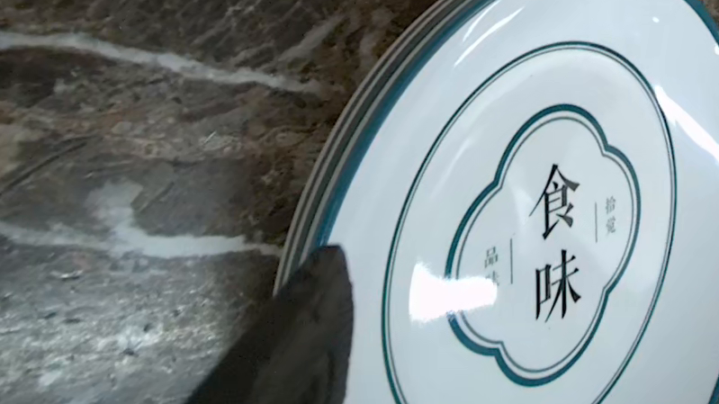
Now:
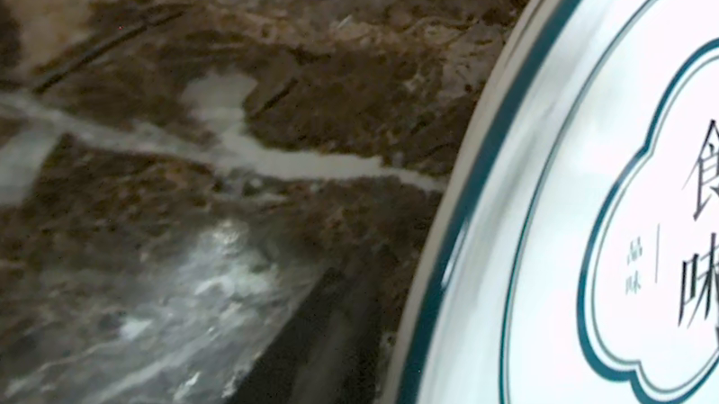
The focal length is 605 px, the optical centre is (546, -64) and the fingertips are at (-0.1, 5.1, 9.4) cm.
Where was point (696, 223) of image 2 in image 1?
[546, 241]
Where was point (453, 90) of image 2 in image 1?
[303, 179]
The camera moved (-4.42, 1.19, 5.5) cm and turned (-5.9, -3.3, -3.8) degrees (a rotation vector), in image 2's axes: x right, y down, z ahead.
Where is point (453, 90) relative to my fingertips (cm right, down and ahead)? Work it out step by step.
In image 1: (303, 179)
Lens distortion: small
With the camera's turn undone = (303, 179) rotated by (5.9, 3.3, 3.8) degrees = (337, 91)
Parallax in x = 337 − 453 = -116 px
Pixels from centre = 337 − 546 = -209 px
Depth = (focal length × move right − pixels from centre × move ahead) ÷ parallax = (605 × (-4.42) − (-209) × 5.5) ÷ (-116) = (-2674.1 − (-1149.5)) ÷ (-116) = -1524.6 ÷ (-116) = 13.1 cm
Right of the camera ≈ -2.0 cm
Down from the camera ≈ 3.1 cm
Offset = (right, down, depth) − fingertips = (-2.0, 3.1, 13.1) − (-0.1, 5.1, 9.4) = (-1.9, -2.0, 3.7) cm
Between the fingers? no
